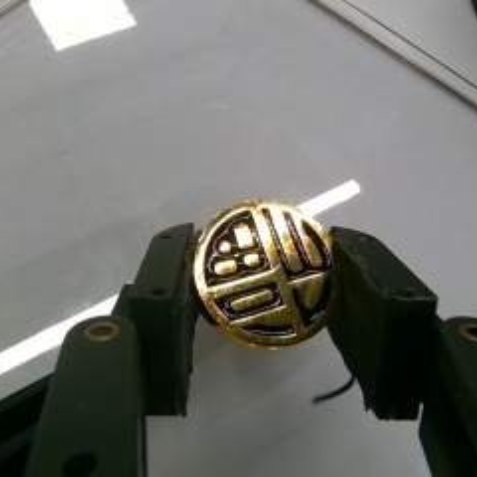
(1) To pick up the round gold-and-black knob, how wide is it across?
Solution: 2.9 cm
